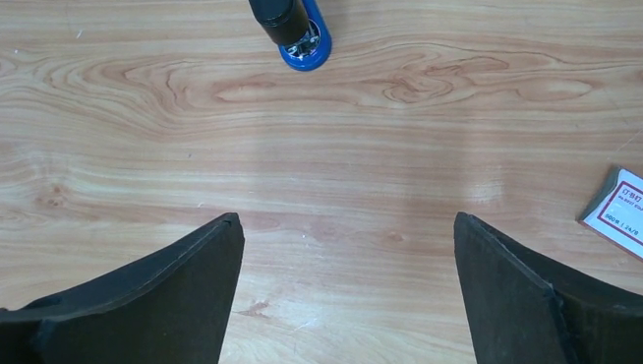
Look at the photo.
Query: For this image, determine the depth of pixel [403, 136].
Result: Around 281 millimetres
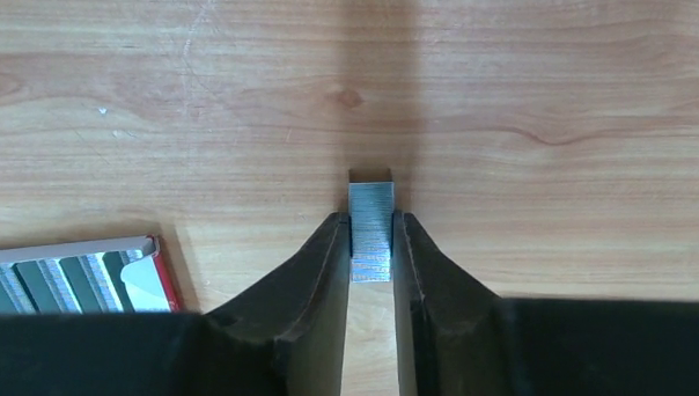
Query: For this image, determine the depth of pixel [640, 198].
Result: Around 148 millimetres
